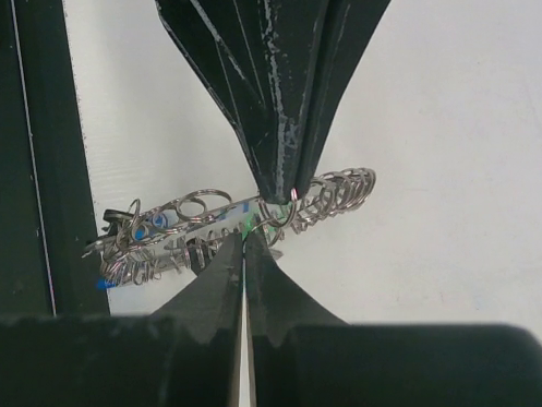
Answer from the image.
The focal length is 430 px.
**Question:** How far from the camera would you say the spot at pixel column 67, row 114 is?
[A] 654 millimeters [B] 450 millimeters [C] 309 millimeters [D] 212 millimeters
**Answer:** C

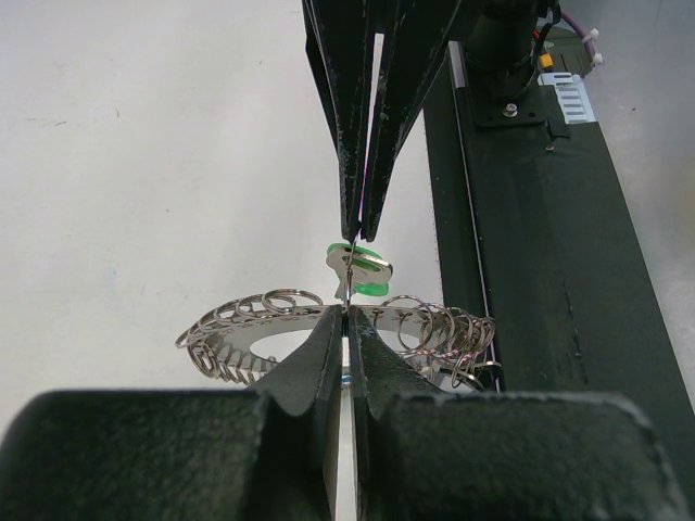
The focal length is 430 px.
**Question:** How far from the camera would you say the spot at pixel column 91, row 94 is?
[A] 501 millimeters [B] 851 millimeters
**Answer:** A

